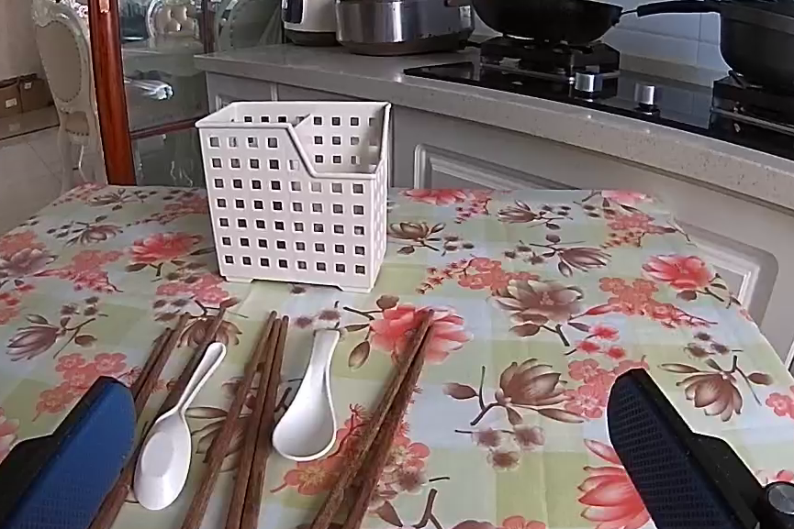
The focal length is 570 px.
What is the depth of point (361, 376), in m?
0.382
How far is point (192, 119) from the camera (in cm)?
173.7
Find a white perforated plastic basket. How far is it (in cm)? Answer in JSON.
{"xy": [295, 173], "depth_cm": 44.8}
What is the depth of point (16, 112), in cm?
490.1
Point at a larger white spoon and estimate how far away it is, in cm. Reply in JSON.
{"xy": [162, 467], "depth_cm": 28.0}
